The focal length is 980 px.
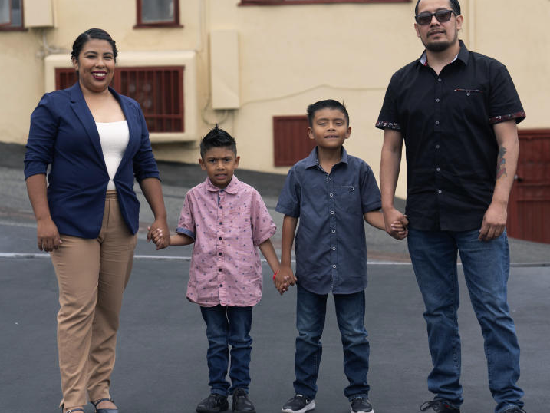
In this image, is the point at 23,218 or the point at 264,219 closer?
the point at 264,219

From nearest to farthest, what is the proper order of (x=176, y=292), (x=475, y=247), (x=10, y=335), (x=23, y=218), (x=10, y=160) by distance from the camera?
(x=475, y=247)
(x=10, y=335)
(x=176, y=292)
(x=23, y=218)
(x=10, y=160)

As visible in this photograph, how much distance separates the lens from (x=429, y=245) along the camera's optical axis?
4852mm

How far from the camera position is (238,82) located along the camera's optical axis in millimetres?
18601

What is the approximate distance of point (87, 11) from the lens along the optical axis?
1881 centimetres

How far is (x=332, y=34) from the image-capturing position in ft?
60.6

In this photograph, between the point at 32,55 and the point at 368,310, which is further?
the point at 32,55

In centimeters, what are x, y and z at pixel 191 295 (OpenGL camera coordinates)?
(-43, -46, -511)

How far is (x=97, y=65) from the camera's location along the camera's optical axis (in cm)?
489

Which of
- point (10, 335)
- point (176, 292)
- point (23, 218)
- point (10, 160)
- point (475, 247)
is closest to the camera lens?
point (475, 247)

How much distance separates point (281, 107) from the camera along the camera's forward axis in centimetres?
1872

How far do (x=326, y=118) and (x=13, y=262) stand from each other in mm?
6236

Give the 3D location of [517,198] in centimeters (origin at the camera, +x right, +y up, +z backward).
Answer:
(451, 15, -1824)

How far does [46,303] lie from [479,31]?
39.7 feet

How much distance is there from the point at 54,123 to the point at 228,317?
1.35 m

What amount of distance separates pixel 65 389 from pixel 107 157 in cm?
116

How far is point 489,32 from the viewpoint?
59.6 ft

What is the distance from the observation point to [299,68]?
18593 millimetres

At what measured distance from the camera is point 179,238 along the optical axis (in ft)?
16.8

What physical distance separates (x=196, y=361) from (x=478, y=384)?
1797 millimetres

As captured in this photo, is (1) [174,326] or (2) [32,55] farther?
(2) [32,55]

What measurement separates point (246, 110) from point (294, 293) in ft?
33.2

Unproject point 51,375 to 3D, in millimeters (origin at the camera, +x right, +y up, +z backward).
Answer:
(-1342, -1017, -5912)
